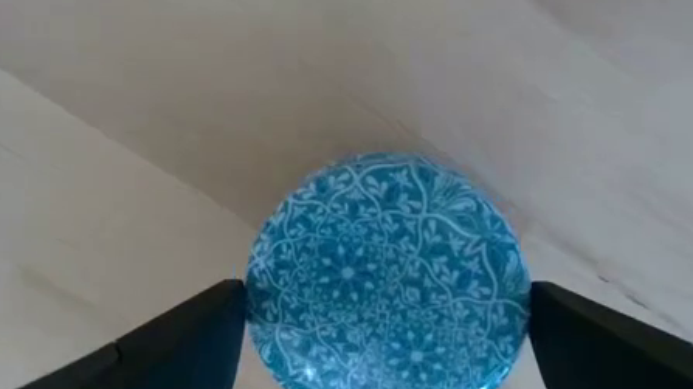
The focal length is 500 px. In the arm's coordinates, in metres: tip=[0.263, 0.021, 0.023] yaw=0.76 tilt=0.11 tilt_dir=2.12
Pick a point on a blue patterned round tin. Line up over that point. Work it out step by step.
Blue patterned round tin: at (385, 290)
Where the gripper would land: (393, 302)
Gap right in the image: about -0.002 m
Gap up in the image: about 0.005 m
Image right, in the arm's axes = (cos(yaw), sin(yaw)) = (cos(0.76), sin(0.76)) = (0.725, 0.689)
Image up, in the arm's axes = (-sin(yaw), cos(yaw)) = (-0.689, 0.725)
Move = gap right * image right + gap up * image up = -0.002 * (0.725, 0.689) + 0.005 * (-0.689, 0.725) = (-0.005, 0.002) m
New position = tip + move = (0.263, 0.021) + (-0.005, 0.002) = (0.258, 0.023) m
Distance to move = sqrt((-0.005)^2 + 0.002^2) = 0.005 m
Lined up to begin with (within 0.02 m)? 0.005 < 0.02, so yes
